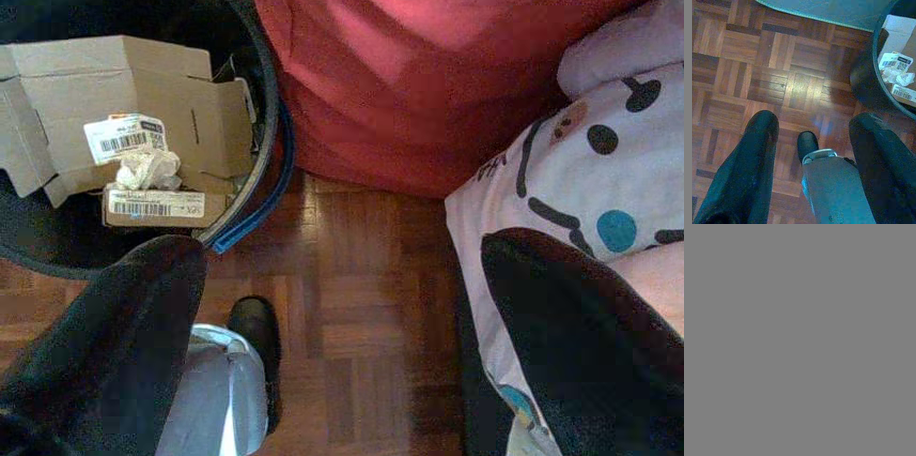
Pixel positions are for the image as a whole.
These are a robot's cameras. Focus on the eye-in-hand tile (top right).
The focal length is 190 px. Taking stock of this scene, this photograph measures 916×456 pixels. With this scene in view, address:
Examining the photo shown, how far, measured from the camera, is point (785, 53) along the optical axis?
2.155 feet

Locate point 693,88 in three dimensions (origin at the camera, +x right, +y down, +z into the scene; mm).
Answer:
(-390, -81, 654)

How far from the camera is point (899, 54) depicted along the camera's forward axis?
0.513 metres

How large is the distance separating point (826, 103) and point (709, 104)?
1.347ft

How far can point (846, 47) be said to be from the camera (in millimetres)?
660

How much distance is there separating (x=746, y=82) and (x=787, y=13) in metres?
0.279

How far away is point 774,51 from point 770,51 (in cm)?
1.1

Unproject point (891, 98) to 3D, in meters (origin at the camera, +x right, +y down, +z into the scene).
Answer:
(0.164, -0.025, 0.358)

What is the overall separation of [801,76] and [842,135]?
25.1 centimetres

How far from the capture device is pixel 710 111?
0.656m

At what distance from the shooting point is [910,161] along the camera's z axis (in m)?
0.062

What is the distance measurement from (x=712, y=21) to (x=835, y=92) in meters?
0.500

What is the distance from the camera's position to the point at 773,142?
8.6cm

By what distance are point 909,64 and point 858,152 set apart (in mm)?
509

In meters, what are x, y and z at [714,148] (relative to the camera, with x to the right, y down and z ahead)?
(-0.316, 0.127, 0.657)

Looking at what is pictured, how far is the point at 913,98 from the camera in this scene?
0.493 metres

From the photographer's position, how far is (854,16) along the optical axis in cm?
58.3

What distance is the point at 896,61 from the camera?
1.723ft
